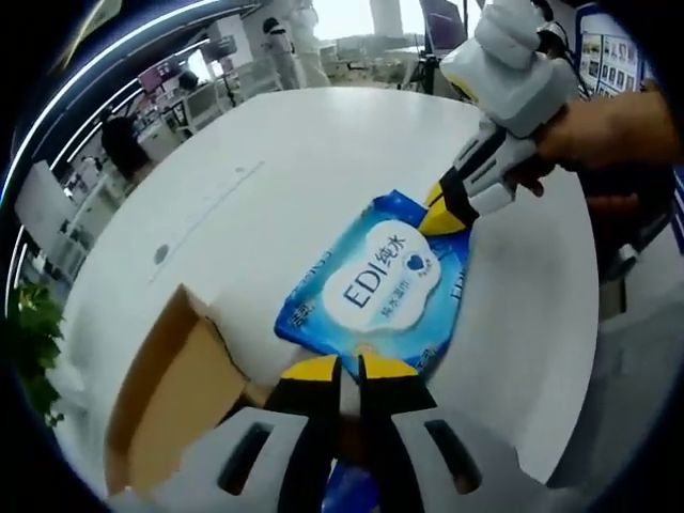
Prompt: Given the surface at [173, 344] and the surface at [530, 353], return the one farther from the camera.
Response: The surface at [173, 344]

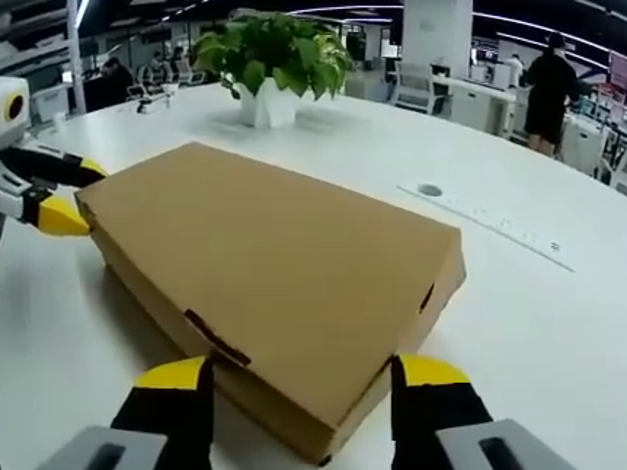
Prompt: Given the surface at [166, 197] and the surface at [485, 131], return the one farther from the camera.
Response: The surface at [485, 131]

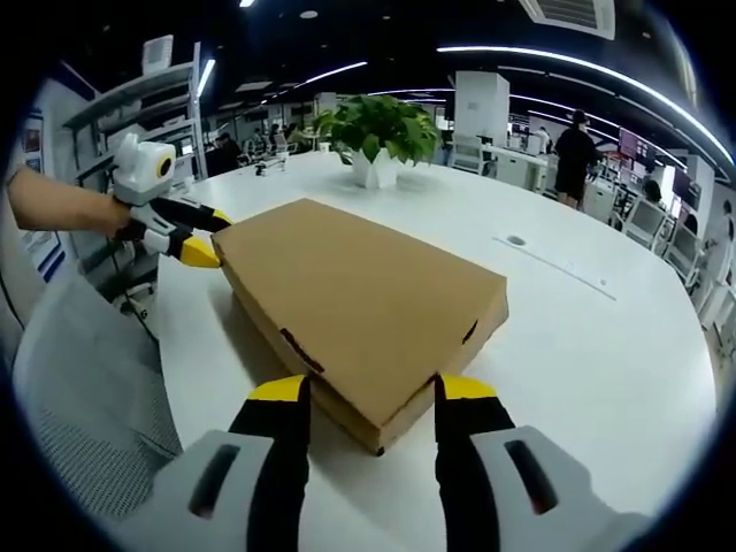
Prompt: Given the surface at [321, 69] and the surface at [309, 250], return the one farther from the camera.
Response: The surface at [321, 69]

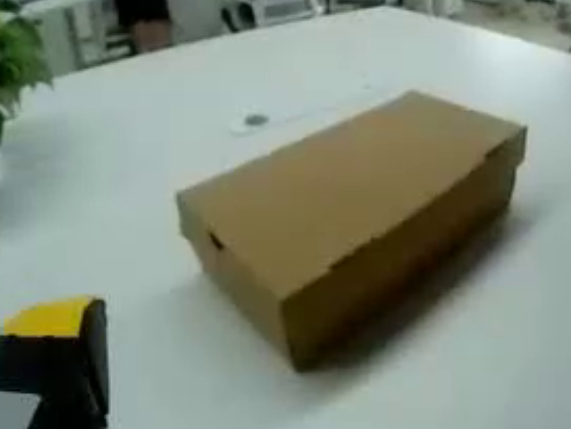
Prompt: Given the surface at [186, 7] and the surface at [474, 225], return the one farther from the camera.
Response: The surface at [186, 7]

